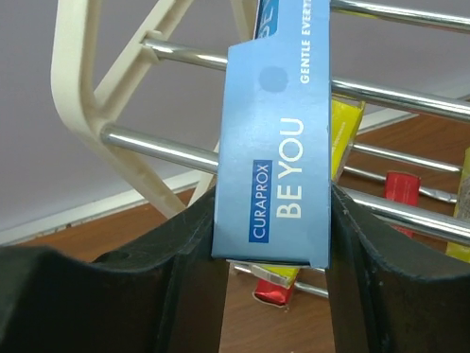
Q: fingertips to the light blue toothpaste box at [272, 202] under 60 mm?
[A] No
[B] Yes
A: [B]
